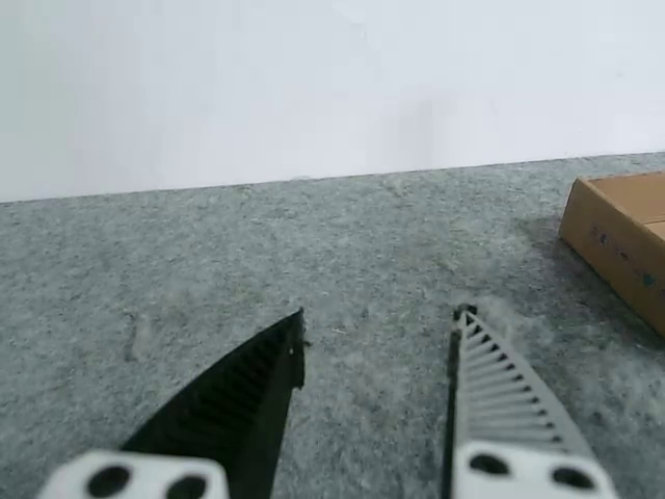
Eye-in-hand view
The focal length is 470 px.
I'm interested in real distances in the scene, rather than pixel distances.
Measure the spot at pixel (x=421, y=272) to the spot at pixel (x=86, y=239), straight line. 28.1 cm
Depth comparison between the spot at pixel (x=360, y=244) and the spot at pixel (x=501, y=90): which is farther? The spot at pixel (x=501, y=90)
What's the z-distance of the spot at pixel (x=167, y=172) from the camera? 45.9 cm
How far back from the lens is the spot at pixel (x=577, y=464)? 7.1 cm
Is the spot at pixel (x=421, y=272) nearer to the point the photo was taken from than the spot at pixel (x=86, y=239)? Return a boolean. True
Range to the spot at pixel (x=132, y=342)? 29.6 cm
Measure the straight-line distance from the spot at pixel (x=501, y=90) to the spot at pixel (x=132, y=342). 38.8 cm
